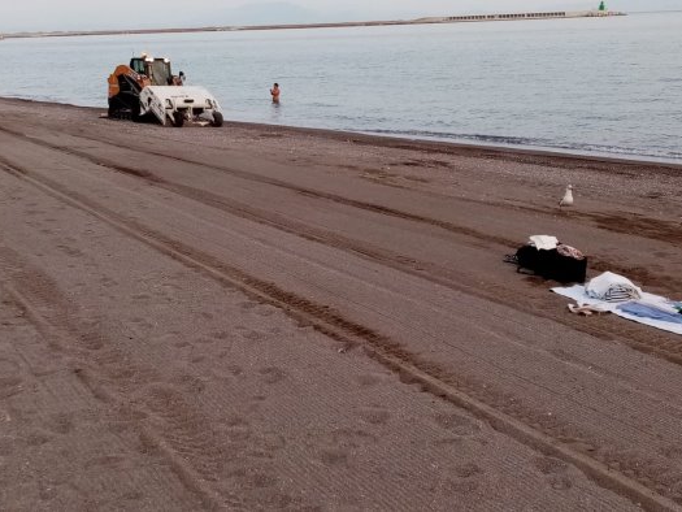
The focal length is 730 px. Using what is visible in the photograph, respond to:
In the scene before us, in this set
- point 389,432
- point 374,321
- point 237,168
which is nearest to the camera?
point 389,432

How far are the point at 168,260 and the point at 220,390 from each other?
361 centimetres

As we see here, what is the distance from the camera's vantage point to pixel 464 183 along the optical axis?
48.1 feet

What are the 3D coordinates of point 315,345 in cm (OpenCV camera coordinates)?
(-22, 75, 610)

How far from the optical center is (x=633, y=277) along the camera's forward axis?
8326 mm

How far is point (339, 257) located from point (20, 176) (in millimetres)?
7995

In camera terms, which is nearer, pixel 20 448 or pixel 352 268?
pixel 20 448

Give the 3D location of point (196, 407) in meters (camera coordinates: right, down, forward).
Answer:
(-0.98, 1.03, 4.94)

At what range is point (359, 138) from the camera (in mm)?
24754

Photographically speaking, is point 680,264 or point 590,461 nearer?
point 590,461

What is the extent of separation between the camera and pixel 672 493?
4.05m

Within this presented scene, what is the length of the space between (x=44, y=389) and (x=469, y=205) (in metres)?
8.52

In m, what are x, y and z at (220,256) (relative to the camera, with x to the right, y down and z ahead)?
(-1.46, 0.01, 8.74)

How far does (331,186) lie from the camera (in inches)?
549

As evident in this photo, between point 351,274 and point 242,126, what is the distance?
20946 millimetres

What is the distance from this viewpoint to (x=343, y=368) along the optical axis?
565 centimetres

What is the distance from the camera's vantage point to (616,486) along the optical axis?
4094mm

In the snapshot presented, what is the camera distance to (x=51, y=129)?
76.7 ft

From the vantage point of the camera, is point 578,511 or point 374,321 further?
point 374,321

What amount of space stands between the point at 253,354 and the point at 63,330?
1.75 meters

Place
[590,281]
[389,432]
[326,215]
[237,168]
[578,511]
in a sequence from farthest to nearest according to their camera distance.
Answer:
[237,168]
[326,215]
[590,281]
[389,432]
[578,511]

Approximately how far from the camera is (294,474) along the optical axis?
4.15 metres

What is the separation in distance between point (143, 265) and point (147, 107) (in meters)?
19.3
